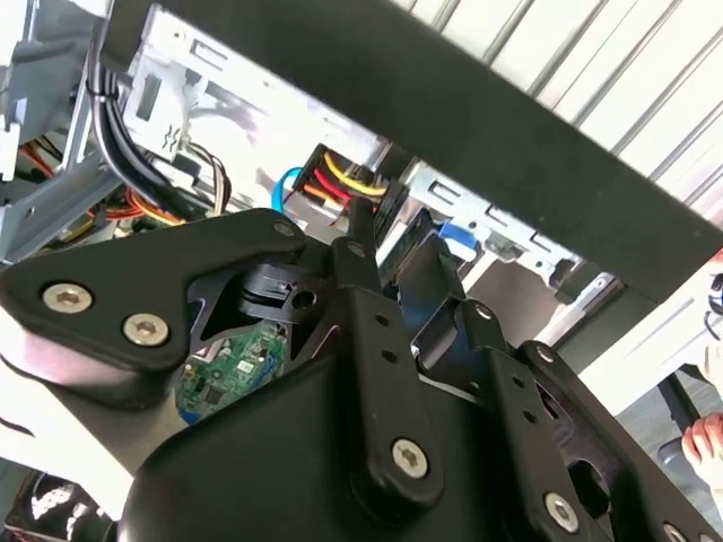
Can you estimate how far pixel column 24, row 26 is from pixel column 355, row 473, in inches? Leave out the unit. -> 6.9
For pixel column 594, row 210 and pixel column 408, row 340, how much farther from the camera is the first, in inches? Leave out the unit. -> 2.9
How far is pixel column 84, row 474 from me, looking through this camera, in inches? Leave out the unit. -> 2.6
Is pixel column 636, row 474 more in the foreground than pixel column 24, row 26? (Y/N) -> Y
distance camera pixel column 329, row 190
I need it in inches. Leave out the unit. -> 6.8
